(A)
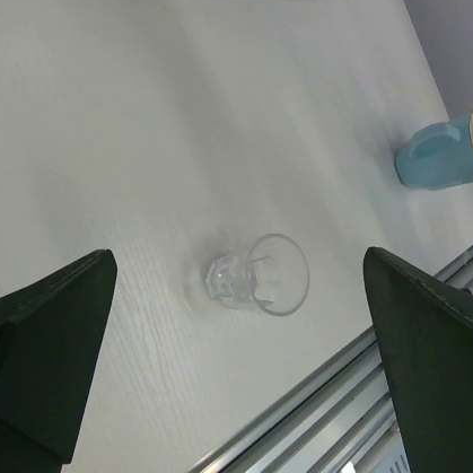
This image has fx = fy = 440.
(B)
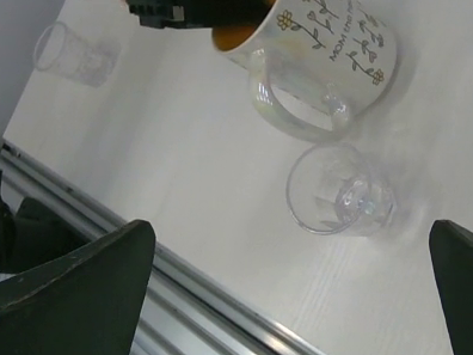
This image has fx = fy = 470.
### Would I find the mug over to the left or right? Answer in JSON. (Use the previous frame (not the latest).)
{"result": "right"}

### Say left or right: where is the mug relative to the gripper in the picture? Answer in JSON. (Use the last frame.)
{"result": "right"}

